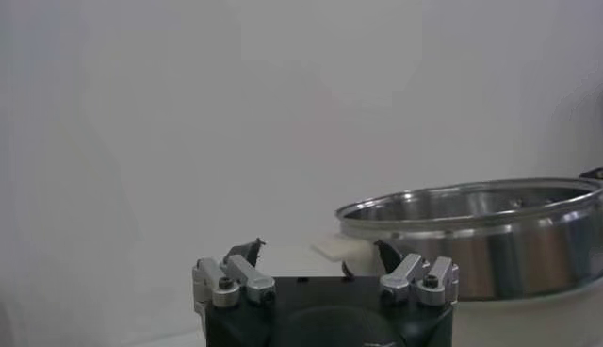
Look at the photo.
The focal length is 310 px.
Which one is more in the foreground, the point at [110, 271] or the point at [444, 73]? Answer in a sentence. When the point at [110, 271] and the point at [444, 73] are compared by distance to the camera, the closer is the point at [110, 271].
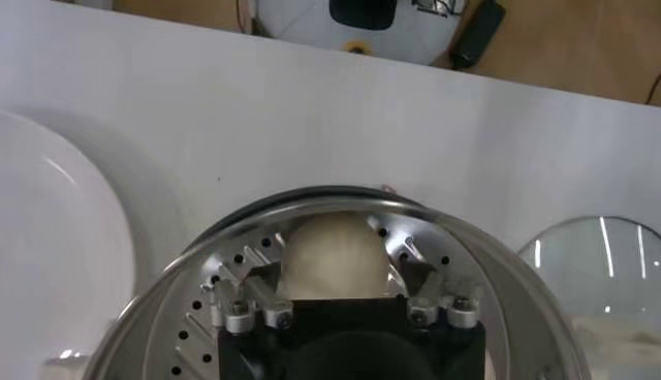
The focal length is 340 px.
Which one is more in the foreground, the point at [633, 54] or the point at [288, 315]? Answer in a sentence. When the point at [633, 54] and the point at [288, 315] are compared by distance to the camera, the closer is the point at [288, 315].
